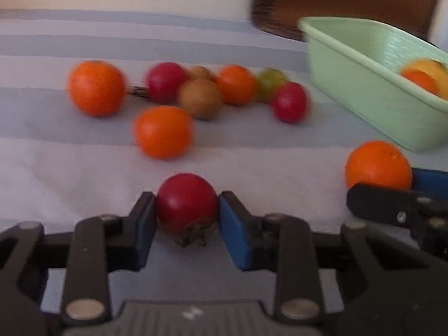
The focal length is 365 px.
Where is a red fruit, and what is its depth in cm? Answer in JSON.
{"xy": [186, 203], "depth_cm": 14.3}
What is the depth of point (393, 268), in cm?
7.6
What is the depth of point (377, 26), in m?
0.378
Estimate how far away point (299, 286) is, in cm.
6.7
